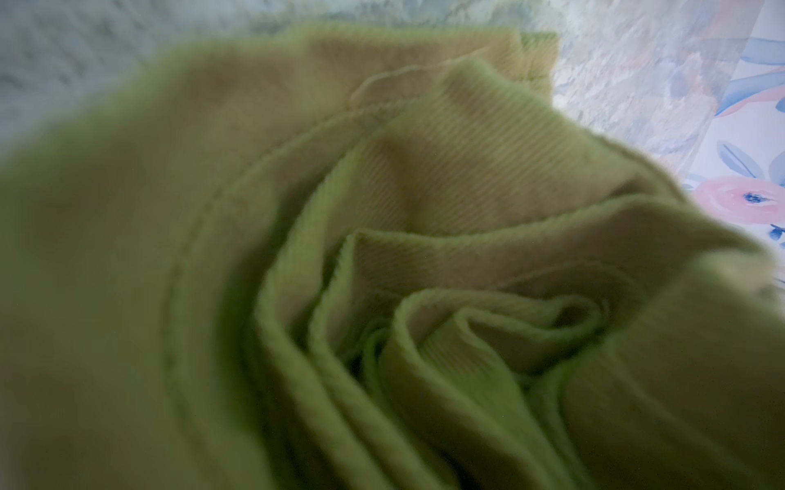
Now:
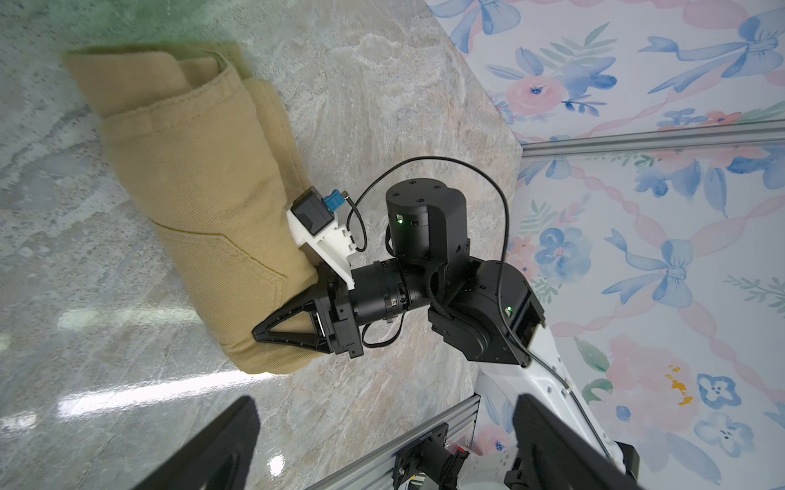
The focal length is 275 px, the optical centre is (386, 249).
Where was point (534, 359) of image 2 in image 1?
out of view
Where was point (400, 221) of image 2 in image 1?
moved
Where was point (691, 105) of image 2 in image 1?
out of view
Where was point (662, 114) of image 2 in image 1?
out of view
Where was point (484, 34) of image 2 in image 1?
out of view
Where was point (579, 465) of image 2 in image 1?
on the gripper
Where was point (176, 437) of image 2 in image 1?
out of view
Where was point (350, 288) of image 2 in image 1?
out of view
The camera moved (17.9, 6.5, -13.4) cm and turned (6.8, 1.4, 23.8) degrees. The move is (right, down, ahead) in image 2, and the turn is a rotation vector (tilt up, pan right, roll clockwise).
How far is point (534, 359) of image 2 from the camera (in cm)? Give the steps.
In image 1: out of view, so can't triangulate
Depth by eye ≈ 24.3 cm
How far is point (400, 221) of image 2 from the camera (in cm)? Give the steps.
In image 1: it moved, so can't triangulate
Depth by eye ≈ 24.4 cm
